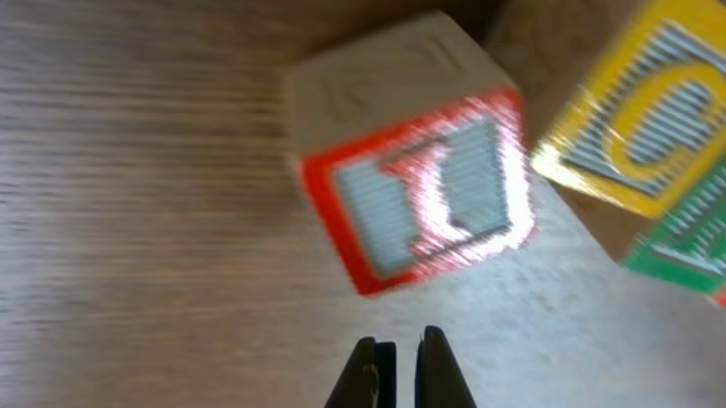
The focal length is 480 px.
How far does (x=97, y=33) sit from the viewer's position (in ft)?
0.254

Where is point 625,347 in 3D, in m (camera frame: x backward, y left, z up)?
(-0.159, -0.089, -0.048)

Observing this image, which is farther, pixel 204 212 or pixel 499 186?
pixel 204 212

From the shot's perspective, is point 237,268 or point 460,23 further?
point 237,268

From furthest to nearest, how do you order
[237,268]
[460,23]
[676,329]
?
[676,329]
[237,268]
[460,23]

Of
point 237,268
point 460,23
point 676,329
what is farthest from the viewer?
point 676,329

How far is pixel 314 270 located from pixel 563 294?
0.073 meters

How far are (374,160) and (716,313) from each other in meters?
0.155

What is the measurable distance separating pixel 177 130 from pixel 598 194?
0.074m

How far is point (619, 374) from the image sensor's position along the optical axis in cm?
16.9

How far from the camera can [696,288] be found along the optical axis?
9.3 centimetres

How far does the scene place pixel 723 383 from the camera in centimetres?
18.9

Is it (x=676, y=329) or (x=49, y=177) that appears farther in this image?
(x=676, y=329)

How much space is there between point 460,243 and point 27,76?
7.5 cm

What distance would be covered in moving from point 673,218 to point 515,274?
0.172 feet

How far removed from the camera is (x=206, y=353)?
12.8 centimetres

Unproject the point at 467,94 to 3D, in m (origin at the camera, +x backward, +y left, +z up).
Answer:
(-0.063, -0.014, 0.014)

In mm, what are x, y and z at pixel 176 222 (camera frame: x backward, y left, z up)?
(-102, 38, -4)

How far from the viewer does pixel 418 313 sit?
0.131m

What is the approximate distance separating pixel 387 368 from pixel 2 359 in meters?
0.094

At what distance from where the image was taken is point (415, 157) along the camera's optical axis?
0.214 ft

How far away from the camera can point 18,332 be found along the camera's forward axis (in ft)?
0.370

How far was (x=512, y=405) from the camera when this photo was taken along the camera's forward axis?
17.0cm
